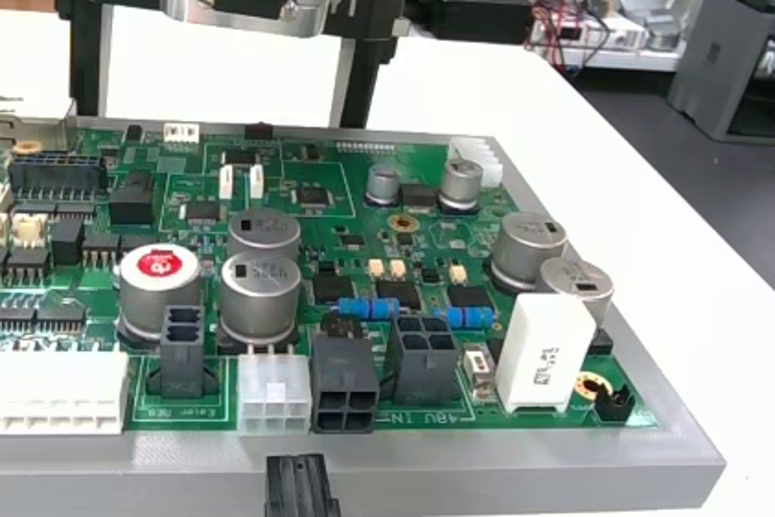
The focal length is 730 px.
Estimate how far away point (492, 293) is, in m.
0.196
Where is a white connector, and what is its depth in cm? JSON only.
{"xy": [267, 390], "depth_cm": 14.6}
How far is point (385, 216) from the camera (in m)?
0.229
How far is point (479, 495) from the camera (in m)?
0.145
